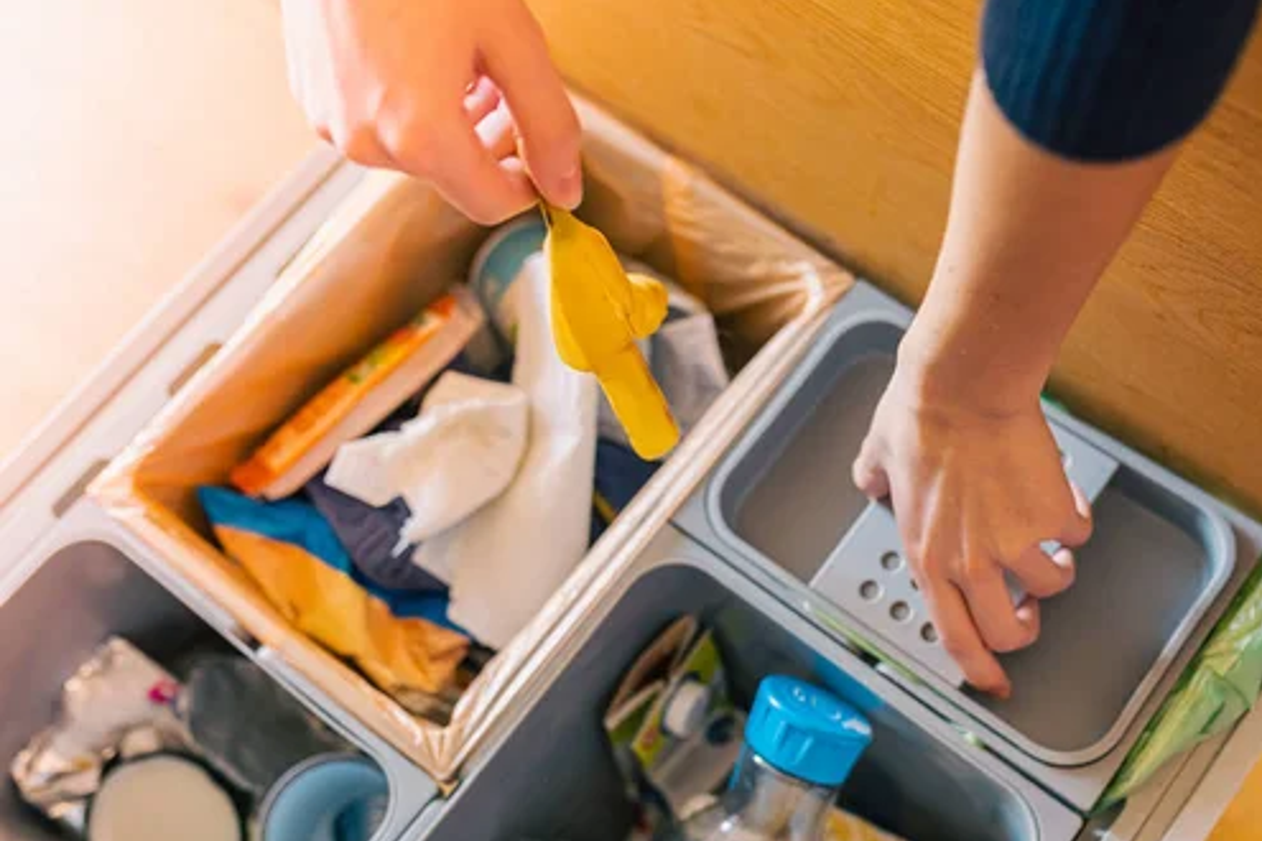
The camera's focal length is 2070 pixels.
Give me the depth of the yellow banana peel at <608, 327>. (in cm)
About 84.7 cm.
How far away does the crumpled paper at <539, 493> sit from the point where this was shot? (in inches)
About 37.7 in.
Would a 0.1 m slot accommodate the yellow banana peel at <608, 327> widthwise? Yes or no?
Yes.
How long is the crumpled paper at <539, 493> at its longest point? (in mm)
About 181 mm.
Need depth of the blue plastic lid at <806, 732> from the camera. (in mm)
About 862 mm.
